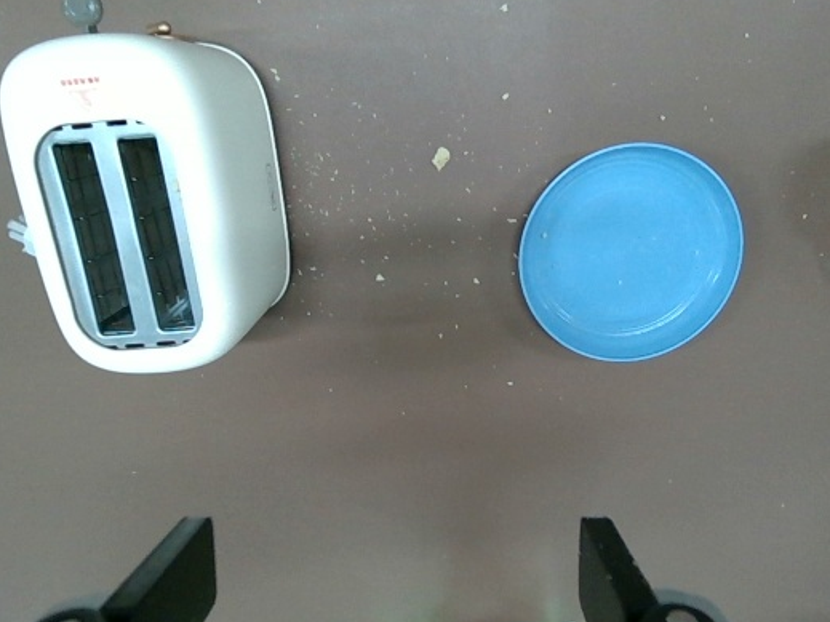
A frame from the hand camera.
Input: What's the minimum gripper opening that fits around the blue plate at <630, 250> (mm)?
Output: roughly 197 mm
